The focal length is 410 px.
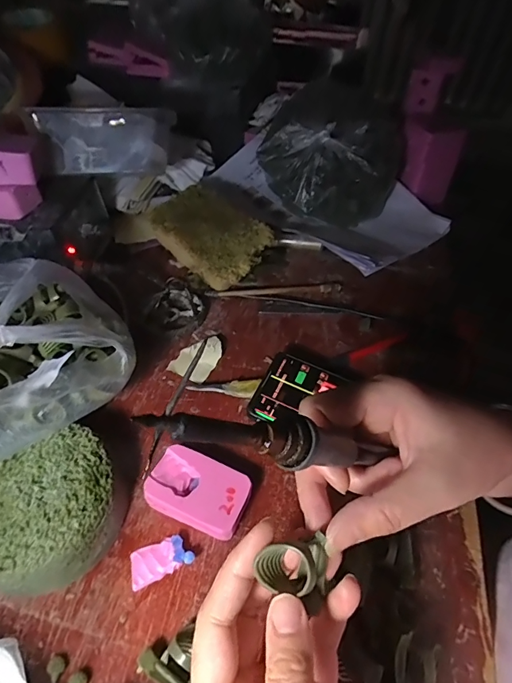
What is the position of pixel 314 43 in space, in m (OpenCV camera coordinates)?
(0.224, -1.138, 1.579)

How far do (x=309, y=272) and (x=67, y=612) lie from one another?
40.2 centimetres

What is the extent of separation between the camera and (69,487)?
0.895ft

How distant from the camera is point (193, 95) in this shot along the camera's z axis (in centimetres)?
54.9

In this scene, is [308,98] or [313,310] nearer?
[313,310]

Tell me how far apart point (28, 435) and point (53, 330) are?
76 millimetres

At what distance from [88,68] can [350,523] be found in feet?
2.209

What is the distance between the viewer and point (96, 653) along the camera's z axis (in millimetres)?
249

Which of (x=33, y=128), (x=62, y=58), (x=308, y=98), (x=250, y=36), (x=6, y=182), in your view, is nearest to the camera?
(x=6, y=182)

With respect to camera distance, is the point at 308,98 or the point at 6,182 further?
the point at 308,98

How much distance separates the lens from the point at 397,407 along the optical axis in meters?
0.210

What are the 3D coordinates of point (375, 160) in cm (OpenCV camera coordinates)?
(14.9, -22.5, 51.6)

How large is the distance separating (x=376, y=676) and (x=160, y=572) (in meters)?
0.143

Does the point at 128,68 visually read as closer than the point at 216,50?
No

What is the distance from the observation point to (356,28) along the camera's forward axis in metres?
1.552

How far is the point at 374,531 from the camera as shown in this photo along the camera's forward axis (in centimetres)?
19.7

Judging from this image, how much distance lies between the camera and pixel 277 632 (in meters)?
0.177

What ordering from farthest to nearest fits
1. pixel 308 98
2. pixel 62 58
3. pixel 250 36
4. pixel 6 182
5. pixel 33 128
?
pixel 62 58 > pixel 308 98 > pixel 250 36 > pixel 33 128 > pixel 6 182

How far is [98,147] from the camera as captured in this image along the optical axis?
18.66 inches

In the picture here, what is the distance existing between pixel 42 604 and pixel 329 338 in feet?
1.057

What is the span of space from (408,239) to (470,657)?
1.489ft

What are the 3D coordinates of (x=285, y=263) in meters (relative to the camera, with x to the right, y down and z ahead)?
(0.037, -0.097, 0.515)

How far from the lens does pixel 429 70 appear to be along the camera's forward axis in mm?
537
